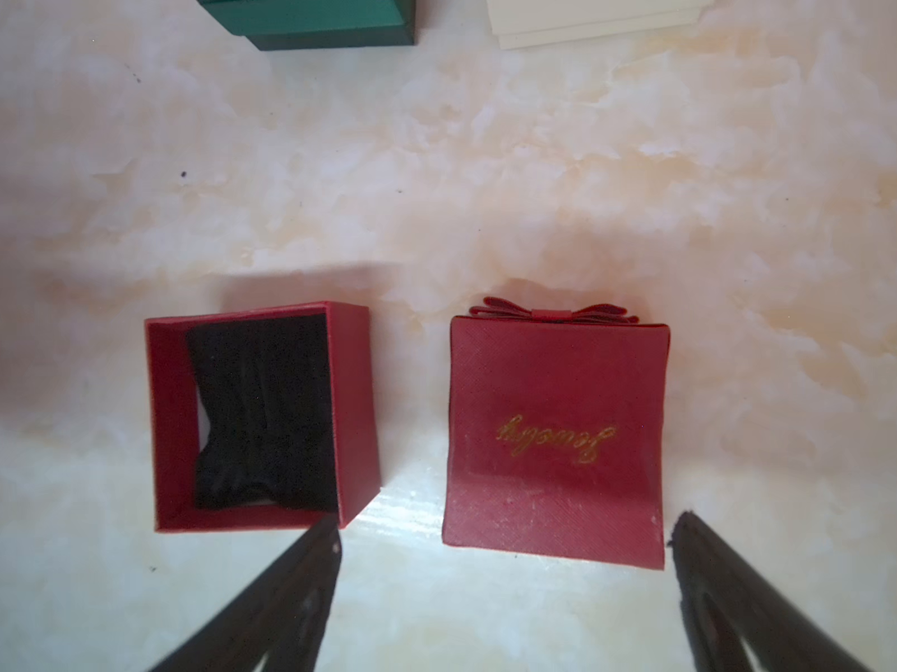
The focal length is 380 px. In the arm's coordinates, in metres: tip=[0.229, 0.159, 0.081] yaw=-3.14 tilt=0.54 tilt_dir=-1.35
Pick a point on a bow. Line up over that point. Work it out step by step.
Bow: at (604, 313)
Going straight down, the gripper lands at: (521, 473)
Gap right in the image ≈ 0.034 m
Gap up in the image ≈ 0.059 m
Image right, in the arm's axes = (cos(yaw), sin(yaw)) = (cos(-3.14), sin(-3.14)) = (-1.000, -0.002)
Image up, in the arm's axes = (-sin(yaw), cos(yaw)) = (0.002, -1.000)
Move = gap right × image right + gap up × image up = 0.034 × (-1.000, -0.002) + 0.059 × (0.002, -1.000) = (-0.034, -0.059) m
Goal = tip + move = (0.229, 0.159) + (-0.034, -0.059) = (0.195, 0.100) m
Length of the move = √((-0.034)² + (-0.059)²) = 0.068 m
Lined up before moving (within 0.02 m)? 0.068 ≥ 0.02, so no
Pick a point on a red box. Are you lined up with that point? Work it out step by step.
Red box: at (174, 402)
Going straight down, the gripper lands at: (521, 473)
Gap right in the image ≈ -0.154 m
Gap up in the image ≈ 0.021 m
Image right, in the arm's axes = (cos(yaw), sin(yaw)) = (cos(-3.14), sin(-3.14)) = (-1.000, -0.002)
Image up, in the arm's axes = (-sin(yaw), cos(yaw)) = (0.002, -1.000)
Move = gap right × image right + gap up × image up = -0.154 × (-1.000, -0.002) + 0.021 × (0.002, -1.000) = (0.154, -0.021) m
Goal = tip + move = (0.229, 0.159) + (0.154, -0.021) = (0.383, 0.138) m
Length of the move = √(0.154² + (-0.021)²) = 0.155 m
Lined up (within 0.02 m)? 0.155 ≥ 0.02, so no
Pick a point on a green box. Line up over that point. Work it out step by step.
Green box: at (278, 24)
Going straight down, the gripper lands at: (521, 473)
Gap right in the image ≈ -0.107 m
Gap up in the image ≈ 0.174 m
Image right, in the arm's axes = (cos(yaw), sin(yaw)) = (cos(-3.14), sin(-3.14)) = (-1.000, -0.002)
Image up, in the arm's axes = (-sin(yaw), cos(yaw)) = (0.002, -1.000)
Move = gap right × image right + gap up × image up = -0.107 × (-1.000, -0.002) + 0.174 × (0.002, -1.000) = (0.107, -0.174) m
Goal = tip + move = (0.229, 0.159) + (0.107, -0.174) = (0.336, -0.015) m
Length of the move = √(0.107² + (-0.174)²) = 0.204 m
Lined up before moving (within 0.02 m)? 0.204 ≥ 0.02, so no
